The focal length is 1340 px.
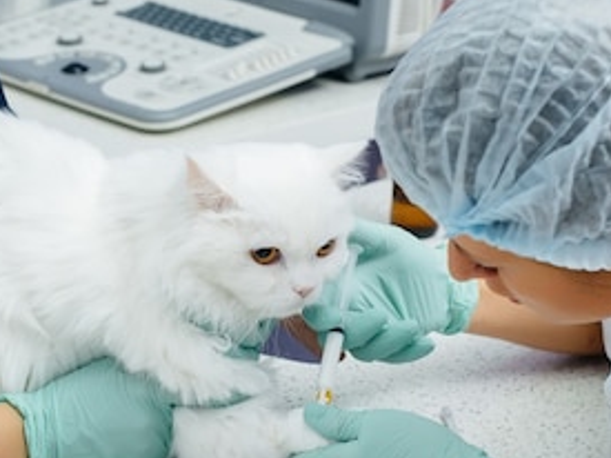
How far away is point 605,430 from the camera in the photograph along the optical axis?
50.7 inches

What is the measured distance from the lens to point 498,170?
0.95 meters

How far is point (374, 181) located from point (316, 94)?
1.21ft

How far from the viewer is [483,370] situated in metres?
1.37

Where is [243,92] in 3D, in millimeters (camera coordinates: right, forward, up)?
(-89, 1915, 195)

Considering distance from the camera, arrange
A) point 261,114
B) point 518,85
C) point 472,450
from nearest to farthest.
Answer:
1. point 518,85
2. point 472,450
3. point 261,114

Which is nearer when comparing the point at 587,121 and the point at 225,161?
the point at 587,121

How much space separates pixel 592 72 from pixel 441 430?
0.37 meters

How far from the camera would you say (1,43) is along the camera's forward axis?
80.0 inches

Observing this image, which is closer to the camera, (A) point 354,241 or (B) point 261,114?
(A) point 354,241

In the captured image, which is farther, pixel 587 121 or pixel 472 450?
pixel 472 450

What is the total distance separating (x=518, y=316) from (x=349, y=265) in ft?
0.73

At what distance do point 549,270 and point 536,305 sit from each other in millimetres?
38

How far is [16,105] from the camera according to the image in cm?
192

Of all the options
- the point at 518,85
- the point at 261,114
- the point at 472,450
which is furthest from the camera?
the point at 261,114

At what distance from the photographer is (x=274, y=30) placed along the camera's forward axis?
2.09 m

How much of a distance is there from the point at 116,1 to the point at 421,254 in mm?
1049

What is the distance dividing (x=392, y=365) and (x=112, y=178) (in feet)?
1.17

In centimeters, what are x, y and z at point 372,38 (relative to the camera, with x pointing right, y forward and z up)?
(10, 206, 29)

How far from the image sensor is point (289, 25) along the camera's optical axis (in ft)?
6.90

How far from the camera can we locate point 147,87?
6.20 feet

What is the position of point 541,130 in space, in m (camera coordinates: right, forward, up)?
(0.16, 0.93, 0.07)

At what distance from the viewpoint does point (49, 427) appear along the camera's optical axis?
1.13 meters
